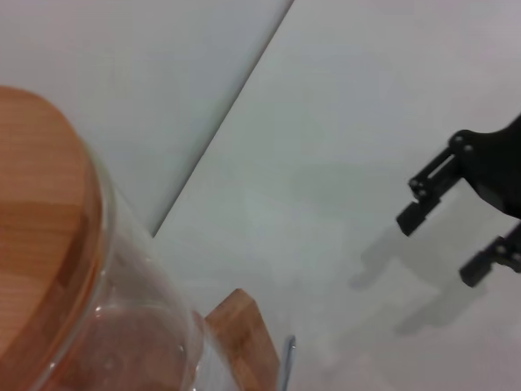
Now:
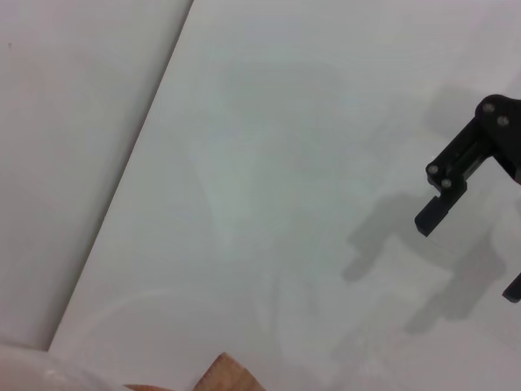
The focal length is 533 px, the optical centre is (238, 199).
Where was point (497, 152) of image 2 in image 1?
[463, 171]
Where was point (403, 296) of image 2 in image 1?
[396, 305]
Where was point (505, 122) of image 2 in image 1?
[469, 148]
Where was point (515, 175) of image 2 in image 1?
[479, 191]
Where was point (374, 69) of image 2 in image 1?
[393, 128]
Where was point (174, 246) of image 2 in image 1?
[211, 250]
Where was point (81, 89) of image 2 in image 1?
[155, 119]
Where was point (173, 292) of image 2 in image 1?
[205, 285]
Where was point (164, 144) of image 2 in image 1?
[214, 172]
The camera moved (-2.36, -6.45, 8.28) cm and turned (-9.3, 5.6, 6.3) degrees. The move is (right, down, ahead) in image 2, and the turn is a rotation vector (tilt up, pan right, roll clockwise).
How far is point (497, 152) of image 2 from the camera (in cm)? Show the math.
Match in image 1: (463, 171)
Lens distortion: small
Without the rotation = (463, 171) rotated by (9.3, -5.6, -6.3) degrees = (400, 64)
Shift in x = 400 - 497 = -97 px
Pixels from centre = 400 - 238 = 162 px
Depth = (focal length × move right - pixels from centre × move ahead) / shift = (533 × (-2.36) - 162 × 8.28) / (-97) = (-1257.88 - 1341.36) / (-97) = -2599.24 / (-97) = 26.8 cm
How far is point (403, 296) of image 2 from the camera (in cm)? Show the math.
Match in image 1: (396, 305)
Lens distortion: small
Without the rotation = (396, 305) rotated by (9.3, -5.6, -6.3) degrees = (344, 201)
Shift in y = 201 - 296 = -95 px
Pixels from centre = 201 - 199 = 2 px
Depth = (focal length × move down - pixels from centre × move ahead) / shift = (533 × (-6.45) - 2 × 8.28) / (-95) = (-3437.85 - 16.56) / (-95) = -3454.41 / (-95) = 36.4 cm
